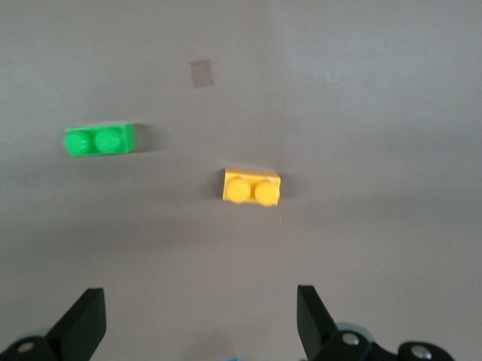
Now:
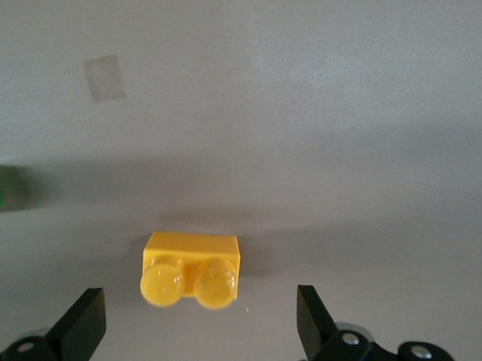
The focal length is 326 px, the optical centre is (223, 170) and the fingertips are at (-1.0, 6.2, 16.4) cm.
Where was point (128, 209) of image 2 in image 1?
[212, 153]
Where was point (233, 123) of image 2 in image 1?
[277, 102]
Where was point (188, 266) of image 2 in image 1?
[250, 183]
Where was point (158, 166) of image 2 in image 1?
[231, 127]
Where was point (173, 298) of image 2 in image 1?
[243, 197]
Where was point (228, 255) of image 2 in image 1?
[274, 178]
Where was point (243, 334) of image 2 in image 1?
[277, 234]
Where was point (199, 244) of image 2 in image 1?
[255, 173]
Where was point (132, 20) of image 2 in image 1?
[219, 37]
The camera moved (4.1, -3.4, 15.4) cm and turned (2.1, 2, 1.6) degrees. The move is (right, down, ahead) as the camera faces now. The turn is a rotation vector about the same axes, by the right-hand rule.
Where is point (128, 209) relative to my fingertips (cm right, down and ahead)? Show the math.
In image 1: (212, 153)
Lens distortion: small
Corrected for the turn = (212, 153) rotated by (-2.1, -2, -1.6) degrees = (200, 165)
Shift in x = 200 − 128 = 72 px
Pixels from centre = 200 − 223 = -23 px
Depth = (focal length × move right − pixels from centre × move ahead) ÷ shift = (326 × 4.1 − (-23) × 15.4) ÷ 72 = (1336.6 − (-354.2)) ÷ 72 = 1690.8 ÷ 72 = 23.5 cm
Right of the camera = (x − centre x) × depth ÷ focal length = (128 − 223) × 23.5 ÷ 326 = -6.8 cm
Down from the camera = (y − centre y) × depth ÷ focal length = (209 − 170) × 23.5 ÷ 326 = 2.8 cm
Offset = (right, down, depth) − fingertips = (-6.8, 2.8, 23.5) − (-1.0, 6.2, 16.4) = (-5.8, -3.4, 7.1) cm
Between the fingers? no
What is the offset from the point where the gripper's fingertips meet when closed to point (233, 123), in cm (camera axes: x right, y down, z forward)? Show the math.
In image 1: (277, 102)
Lens distortion: small
Corrected for the turn = (277, 102) rotated by (-2.1, -2, -1.6) degrees = (263, 113)
Shift in x = 263 − 233 = 30 px
Pixels from centre = 263 − 223 = 40 px
Depth = (focal length × move right − pixels from centre × move ahead) ÷ shift = (326 × 4.1 − 40 × 15.4) ÷ 30 = (1336.6 − 616) ÷ 30 = 720.6 ÷ 30 = 24.0 cm
Right of the camera = (x − centre x) × depth ÷ focal length = (233 − 223) × 24.0 ÷ 326 = 0.7 cm
Down from the camera = (y − centre y) × depth ÷ focal length = (123 − 170) × 24.0 ÷ 326 = -3.5 cm
Offset = (right, down, depth) − fingertips = (0.7, -3.5, 24.0) − (-1.0, 6.2, 16.4) = (1.7, -9.7, 7.6) cm
Between the fingers? no
